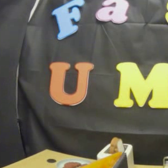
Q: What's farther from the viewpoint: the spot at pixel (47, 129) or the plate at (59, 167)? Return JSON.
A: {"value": "spot at pixel (47, 129)"}
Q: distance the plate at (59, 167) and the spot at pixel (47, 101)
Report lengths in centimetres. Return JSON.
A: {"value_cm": 55}
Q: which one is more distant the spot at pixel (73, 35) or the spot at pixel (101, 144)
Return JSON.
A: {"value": "spot at pixel (73, 35)"}
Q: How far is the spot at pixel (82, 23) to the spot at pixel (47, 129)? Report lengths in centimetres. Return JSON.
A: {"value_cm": 88}
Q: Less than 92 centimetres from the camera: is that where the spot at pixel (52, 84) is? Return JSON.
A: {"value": false}
